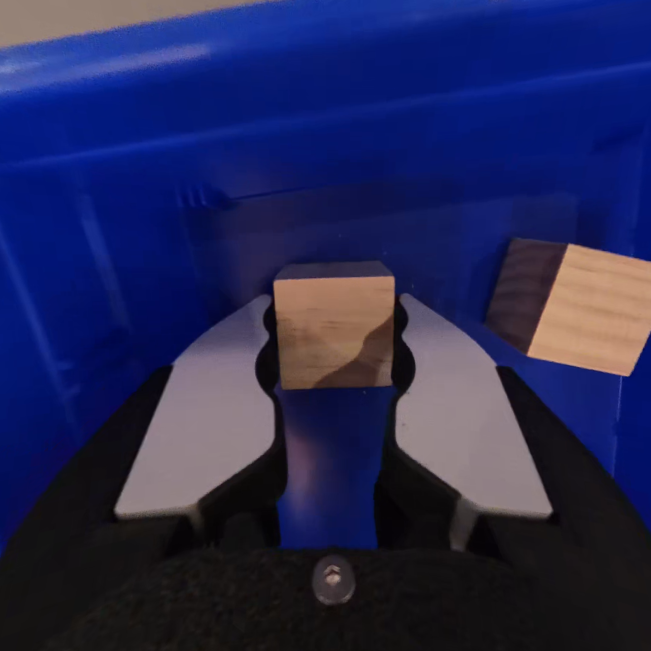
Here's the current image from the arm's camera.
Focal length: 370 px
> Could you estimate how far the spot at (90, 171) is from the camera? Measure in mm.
85
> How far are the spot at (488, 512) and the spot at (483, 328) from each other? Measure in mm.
113
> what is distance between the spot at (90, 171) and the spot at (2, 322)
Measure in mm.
37
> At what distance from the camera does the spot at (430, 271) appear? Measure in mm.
153
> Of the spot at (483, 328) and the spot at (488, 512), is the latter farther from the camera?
No
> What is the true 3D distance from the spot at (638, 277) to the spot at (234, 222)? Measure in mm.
144
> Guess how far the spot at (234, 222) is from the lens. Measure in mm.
148
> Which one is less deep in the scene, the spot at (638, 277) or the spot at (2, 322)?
spot at (2, 322)
